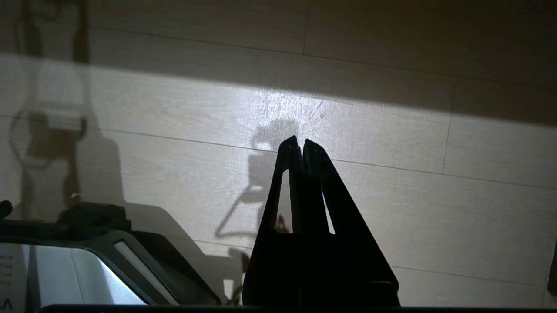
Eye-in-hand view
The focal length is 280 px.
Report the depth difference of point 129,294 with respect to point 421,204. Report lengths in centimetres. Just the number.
-24.0
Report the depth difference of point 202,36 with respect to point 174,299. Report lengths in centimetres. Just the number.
18.3
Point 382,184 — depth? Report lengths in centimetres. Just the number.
55.3
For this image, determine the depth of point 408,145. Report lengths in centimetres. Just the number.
55.1
